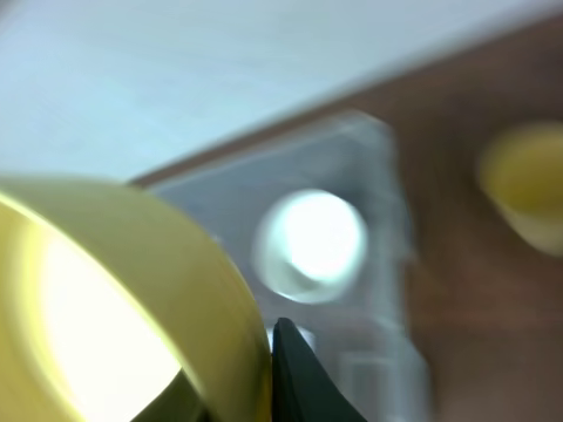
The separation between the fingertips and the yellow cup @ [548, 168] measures 30.3 cm.
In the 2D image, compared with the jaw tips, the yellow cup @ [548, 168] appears higher.
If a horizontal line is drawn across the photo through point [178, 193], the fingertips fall below it.
